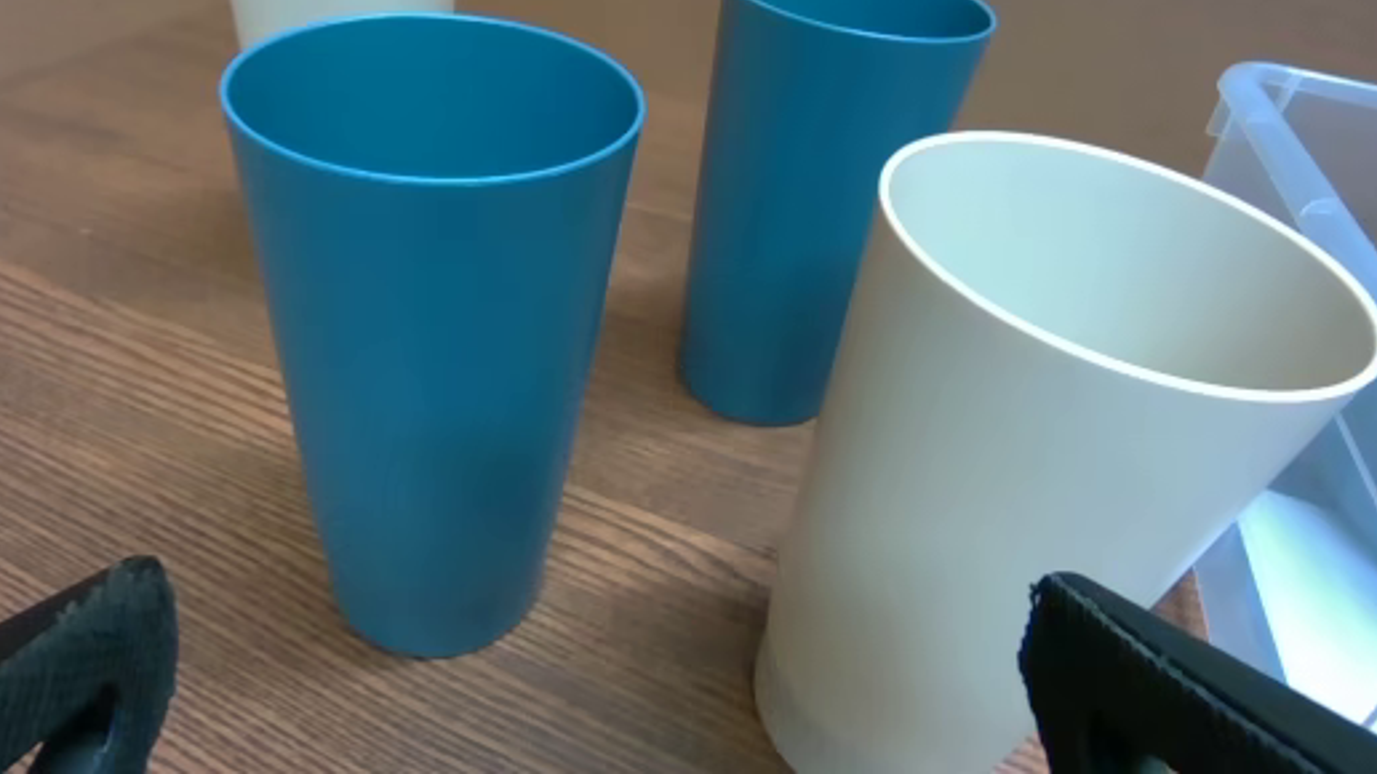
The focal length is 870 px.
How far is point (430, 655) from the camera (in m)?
0.26
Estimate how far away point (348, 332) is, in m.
0.18
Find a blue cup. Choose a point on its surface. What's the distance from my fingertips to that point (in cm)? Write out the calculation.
Where the fingertips would meet: pixel (601, 603), depth ≈ 9.5 cm
Blue cup: pixel (436, 129), depth ≈ 23.6 cm
Forward = object depth - fingertip depth = 23.6 - 9.5 = 14.1 cm
Right of the fingertips ≈ -4.6 cm
Down from the fingertips ≈ -7.9 cm
Total distance = sqrt(forward^2 + right^2 + down^2) = sqrt(14.1^2 + (-4.6)^2 + (-7.9)^2) = 16.8 cm
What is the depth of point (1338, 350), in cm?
15.4
